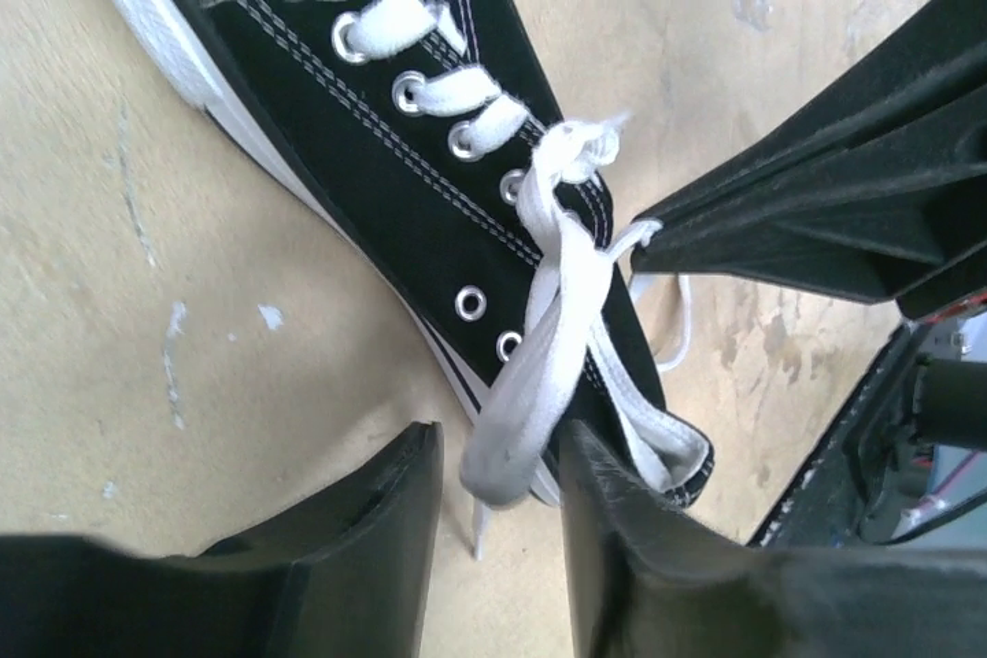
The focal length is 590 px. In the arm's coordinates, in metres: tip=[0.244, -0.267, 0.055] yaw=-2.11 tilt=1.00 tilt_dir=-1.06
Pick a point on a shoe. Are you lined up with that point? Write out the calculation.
Shoe: at (381, 96)
Where the gripper would land, going straight down: (499, 434)
Gap right in the picture ~ -0.028 m
Gap up in the picture ~ 0.079 m
Picture right, in the arm's axes = (cos(yaw), sin(yaw)) = (cos(-2.11), sin(-2.11)) = (-0.513, -0.858)
Picture up, in the arm's axes = (-sin(yaw), cos(yaw)) = (0.858, -0.513)
Move = gap right * picture right + gap up * picture up = -0.028 * (-0.513, -0.858) + 0.079 * (0.858, -0.513) = (0.082, -0.017) m
Goal = tip + move = (0.244, -0.267) + (0.082, -0.017) = (0.326, -0.284) m
Length of the move = sqrt(0.082**2 + (-0.017)**2) = 0.084 m
Lined up (within 0.02 m)? 0.084 >= 0.02, so no
